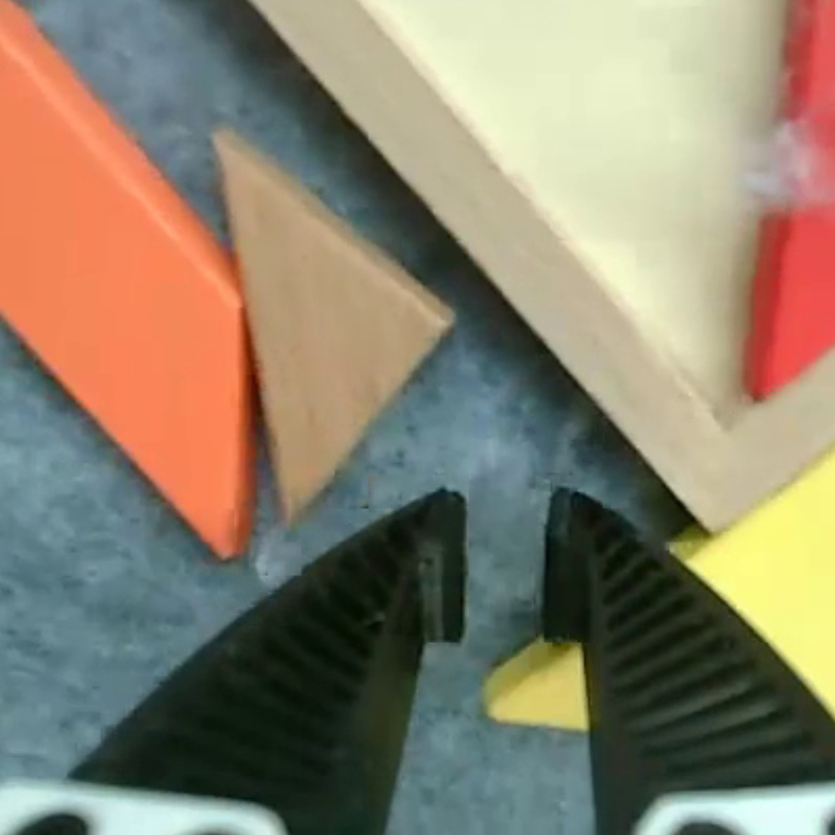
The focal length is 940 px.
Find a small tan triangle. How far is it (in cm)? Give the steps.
Pixel: (342, 321)
Edge pixels: (250, 325), (425, 292)
Size in pixels = sqrt((425 - 250)**2 + (325 - 292)**2) = 178 px
Real size ~ 2.1 cm
Depth = focal length * real size / size in pixels = 940 * 2.1 / 178 = 11.1 cm
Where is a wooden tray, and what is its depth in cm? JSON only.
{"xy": [547, 17], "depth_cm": 11.2}
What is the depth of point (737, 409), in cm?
11.5
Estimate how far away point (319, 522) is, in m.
0.130
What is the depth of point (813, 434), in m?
0.115
